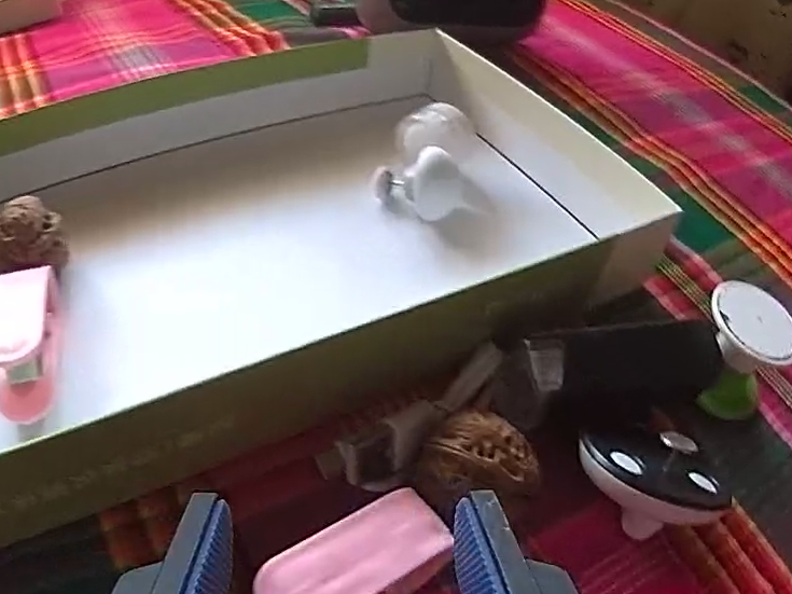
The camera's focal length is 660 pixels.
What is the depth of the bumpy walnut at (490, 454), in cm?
15.8
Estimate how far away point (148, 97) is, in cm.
23.2
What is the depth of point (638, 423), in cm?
17.2
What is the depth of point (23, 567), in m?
0.141
